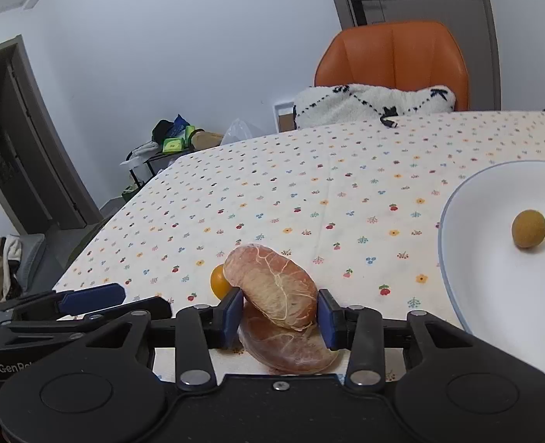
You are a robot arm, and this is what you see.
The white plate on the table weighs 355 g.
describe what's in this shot A black gripper is closed around a reddish, pale-veined oval object on a table with a patterned white cloth, with a white plate holding a small round brown item on the right and an orange-brown chair behind.
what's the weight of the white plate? The white plate weighs 355 g.
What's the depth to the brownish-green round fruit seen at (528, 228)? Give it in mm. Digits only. 131
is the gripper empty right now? no, it's holding something
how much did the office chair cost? can't tell from the photo
